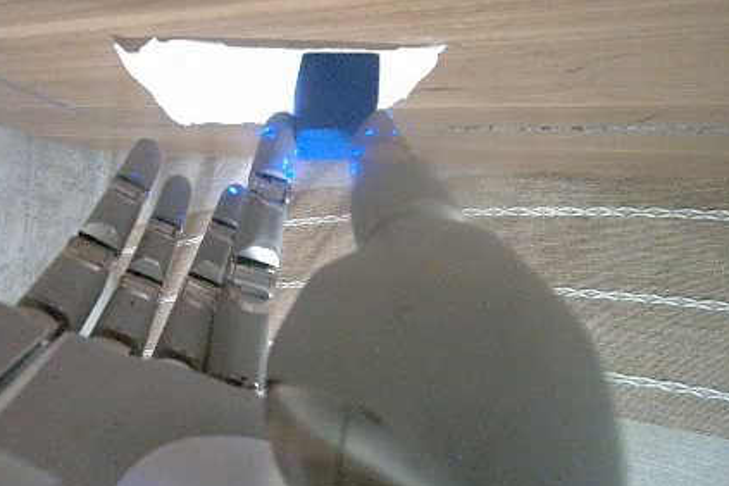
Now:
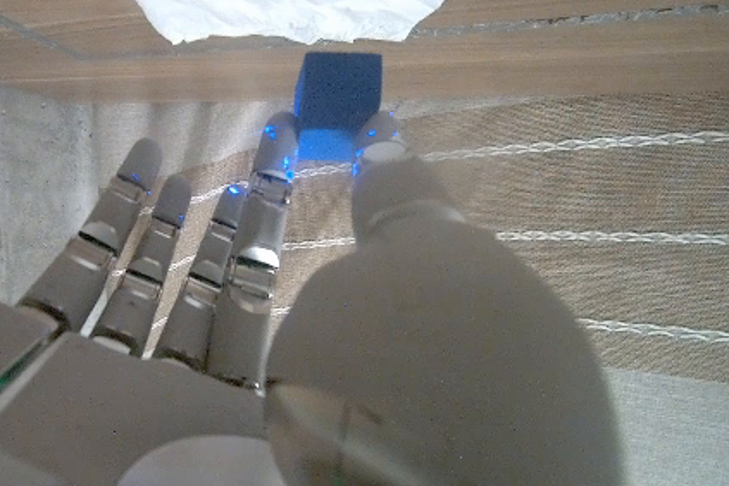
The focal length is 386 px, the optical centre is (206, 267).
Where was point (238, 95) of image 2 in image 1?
[238, 154]
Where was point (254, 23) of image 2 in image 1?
[245, 116]
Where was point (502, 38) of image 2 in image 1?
[438, 132]
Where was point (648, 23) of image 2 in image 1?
[541, 131]
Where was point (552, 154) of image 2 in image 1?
[503, 216]
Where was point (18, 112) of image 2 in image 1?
[49, 158]
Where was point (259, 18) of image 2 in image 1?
[248, 114]
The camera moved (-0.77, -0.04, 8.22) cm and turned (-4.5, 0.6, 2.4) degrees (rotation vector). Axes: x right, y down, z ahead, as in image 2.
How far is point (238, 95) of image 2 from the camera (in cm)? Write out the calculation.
In image 1: (238, 154)
Lens distortion: small, but non-square pixels can throw off triangulation
Depth by eye: about 57.9 cm
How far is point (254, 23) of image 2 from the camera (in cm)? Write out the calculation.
In image 1: (245, 116)
Lens distortion: small, but non-square pixels can throw off triangulation
Depth by eye: about 29.1 cm
